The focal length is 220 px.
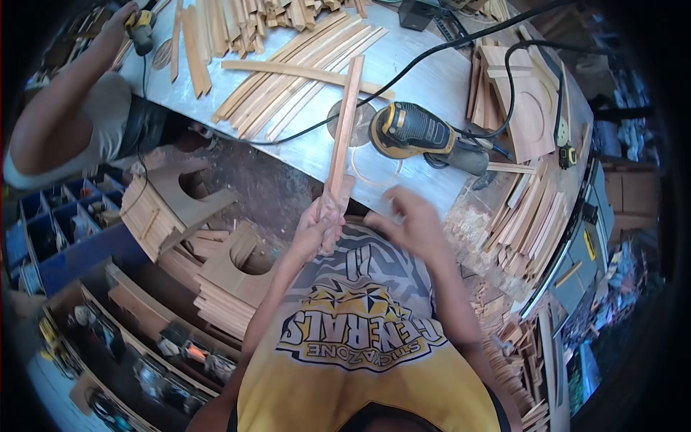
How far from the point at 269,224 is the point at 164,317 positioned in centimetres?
85.8

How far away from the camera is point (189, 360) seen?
681 millimetres

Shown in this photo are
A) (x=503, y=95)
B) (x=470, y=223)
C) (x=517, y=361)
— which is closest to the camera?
(x=503, y=95)

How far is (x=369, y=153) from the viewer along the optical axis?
1.516 ft

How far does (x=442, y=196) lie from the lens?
0.490 meters

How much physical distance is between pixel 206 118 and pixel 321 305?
1.587 ft

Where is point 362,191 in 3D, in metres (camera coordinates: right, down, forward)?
(0.056, -0.077, 0.483)

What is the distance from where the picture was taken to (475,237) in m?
0.518

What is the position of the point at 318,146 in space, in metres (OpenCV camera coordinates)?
(-0.039, -0.172, 0.455)

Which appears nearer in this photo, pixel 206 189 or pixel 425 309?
pixel 425 309

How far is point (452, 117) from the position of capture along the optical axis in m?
0.428

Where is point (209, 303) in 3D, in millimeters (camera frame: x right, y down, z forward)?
(-614, 373, 904)

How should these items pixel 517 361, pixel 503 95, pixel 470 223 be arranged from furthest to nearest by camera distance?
pixel 517 361
pixel 470 223
pixel 503 95

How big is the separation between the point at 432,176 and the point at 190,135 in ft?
3.442

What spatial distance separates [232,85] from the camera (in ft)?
1.301

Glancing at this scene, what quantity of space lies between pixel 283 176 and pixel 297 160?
2.835 ft

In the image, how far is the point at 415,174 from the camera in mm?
473

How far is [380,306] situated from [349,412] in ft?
0.510

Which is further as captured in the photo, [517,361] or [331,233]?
[517,361]

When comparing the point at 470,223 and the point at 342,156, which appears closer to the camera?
the point at 342,156

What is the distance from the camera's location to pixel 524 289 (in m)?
0.573

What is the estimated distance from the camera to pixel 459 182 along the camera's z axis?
0.477 meters

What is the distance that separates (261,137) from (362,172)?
0.237 metres
